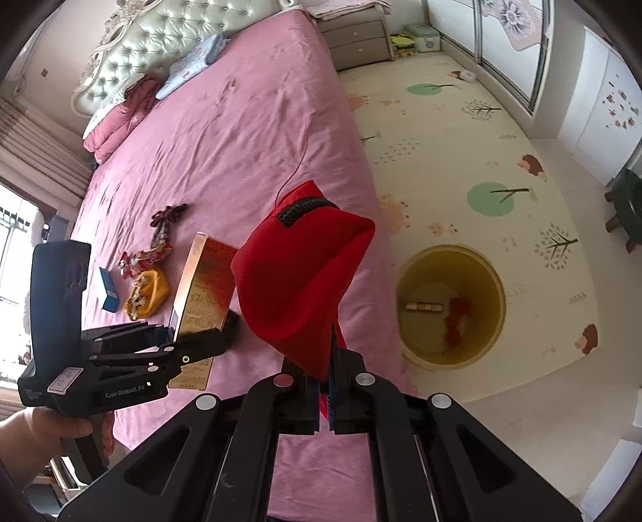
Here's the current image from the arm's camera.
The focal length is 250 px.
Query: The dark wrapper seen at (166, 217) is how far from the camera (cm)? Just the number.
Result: 45.9
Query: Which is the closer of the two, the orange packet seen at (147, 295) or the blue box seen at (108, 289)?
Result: orange packet
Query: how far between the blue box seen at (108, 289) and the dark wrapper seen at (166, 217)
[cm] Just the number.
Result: 29.2
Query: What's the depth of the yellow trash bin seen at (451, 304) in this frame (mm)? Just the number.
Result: 695
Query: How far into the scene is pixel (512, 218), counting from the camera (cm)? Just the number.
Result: 68.8
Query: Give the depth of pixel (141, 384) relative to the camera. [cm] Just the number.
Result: 9.7
